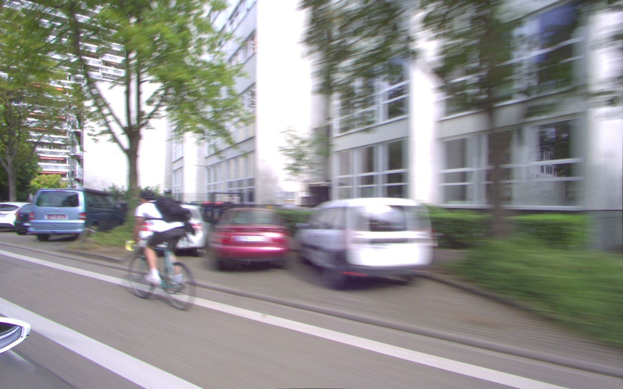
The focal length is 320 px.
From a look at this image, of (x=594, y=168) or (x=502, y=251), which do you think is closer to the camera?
(x=502, y=251)

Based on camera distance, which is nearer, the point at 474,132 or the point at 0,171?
the point at 474,132

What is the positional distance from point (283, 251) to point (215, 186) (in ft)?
71.7

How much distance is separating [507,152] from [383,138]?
8801mm

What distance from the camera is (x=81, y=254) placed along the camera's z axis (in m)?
8.84

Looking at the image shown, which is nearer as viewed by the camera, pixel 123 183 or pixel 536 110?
pixel 536 110

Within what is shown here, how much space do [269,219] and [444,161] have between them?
30.5 feet

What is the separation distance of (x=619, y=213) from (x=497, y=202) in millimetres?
8336

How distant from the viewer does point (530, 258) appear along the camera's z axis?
5607mm

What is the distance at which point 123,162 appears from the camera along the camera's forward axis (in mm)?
29770

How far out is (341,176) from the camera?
1768cm

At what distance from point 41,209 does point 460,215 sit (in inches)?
595

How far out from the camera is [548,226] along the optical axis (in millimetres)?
9161

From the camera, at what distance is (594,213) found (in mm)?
9688

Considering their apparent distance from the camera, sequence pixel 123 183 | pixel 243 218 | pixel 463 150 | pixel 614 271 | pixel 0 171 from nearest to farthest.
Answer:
pixel 614 271
pixel 243 218
pixel 463 150
pixel 123 183
pixel 0 171

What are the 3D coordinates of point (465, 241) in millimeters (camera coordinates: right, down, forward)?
(5078, 1293, 10556)

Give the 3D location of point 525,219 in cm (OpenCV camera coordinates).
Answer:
(652, 57, 975)

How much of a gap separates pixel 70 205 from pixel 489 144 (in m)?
13.8

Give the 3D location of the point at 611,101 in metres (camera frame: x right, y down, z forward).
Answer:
(6.47, -2.04, 6.87)

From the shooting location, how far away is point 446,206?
14.0 m

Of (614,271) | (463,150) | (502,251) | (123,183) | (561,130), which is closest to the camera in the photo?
(614,271)

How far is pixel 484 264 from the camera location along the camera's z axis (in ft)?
19.9

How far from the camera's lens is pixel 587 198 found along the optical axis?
984 centimetres
